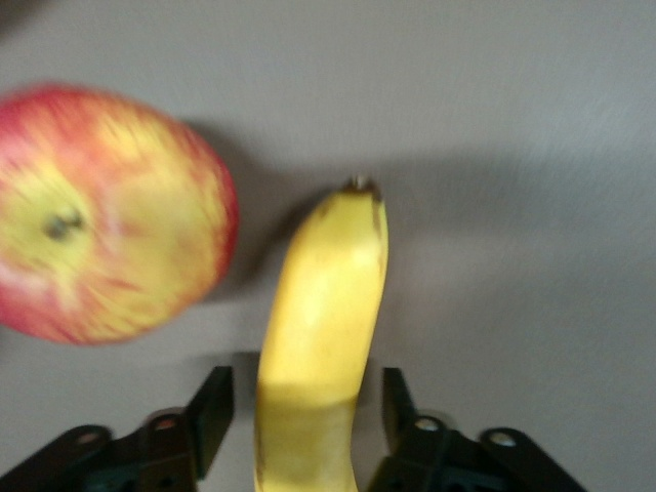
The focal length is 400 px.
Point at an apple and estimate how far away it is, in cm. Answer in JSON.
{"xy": [119, 219], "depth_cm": 9.4}
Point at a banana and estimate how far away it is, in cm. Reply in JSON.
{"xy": [324, 312], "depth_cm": 12.6}
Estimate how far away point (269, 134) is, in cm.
15.4
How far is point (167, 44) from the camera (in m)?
0.150
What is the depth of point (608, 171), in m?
0.155
